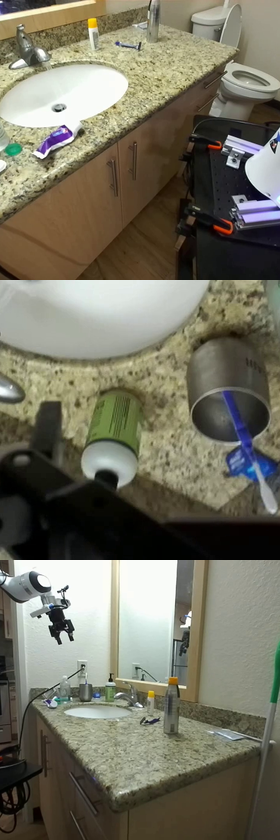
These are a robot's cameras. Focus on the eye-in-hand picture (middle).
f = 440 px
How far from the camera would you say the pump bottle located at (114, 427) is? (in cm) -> 53.8 cm
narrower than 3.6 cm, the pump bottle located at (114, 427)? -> no
